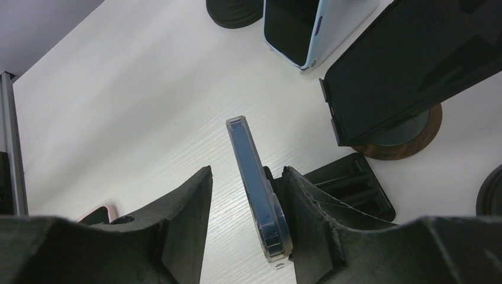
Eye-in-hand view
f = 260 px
Checking alignment with the phone at [103, 214]: does the arm go left or right?
Answer:
left
How far does the hand need to go straight ahead to be even with the phone at [103, 214]? Use m. Digits only.
Answer:
0.059
